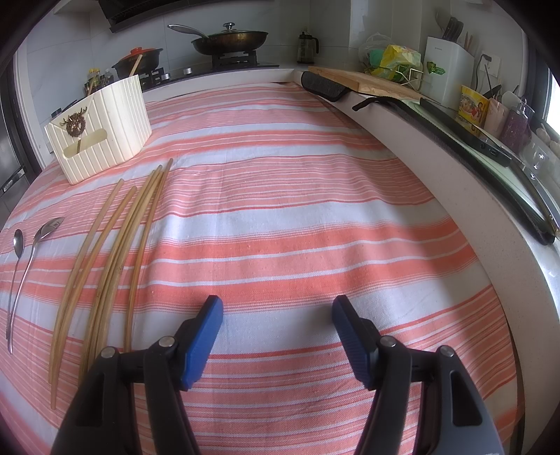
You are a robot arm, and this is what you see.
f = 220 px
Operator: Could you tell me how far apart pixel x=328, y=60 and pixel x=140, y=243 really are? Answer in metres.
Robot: 1.024
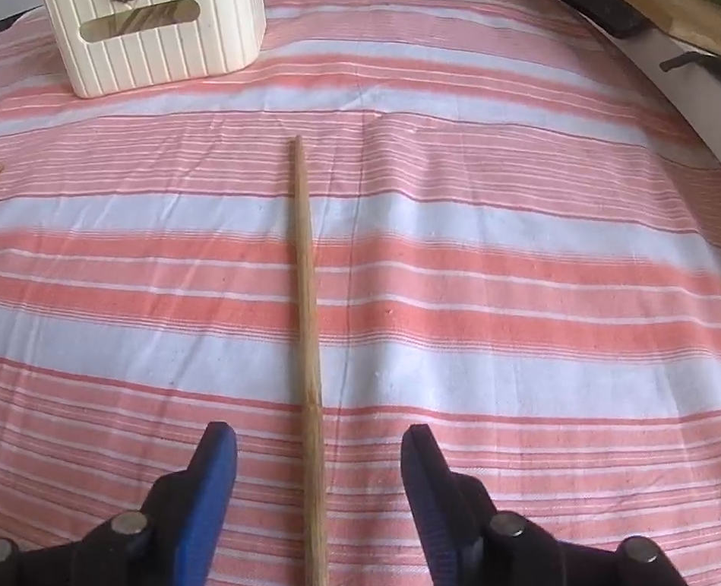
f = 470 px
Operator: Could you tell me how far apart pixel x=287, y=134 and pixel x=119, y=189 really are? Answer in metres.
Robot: 0.102
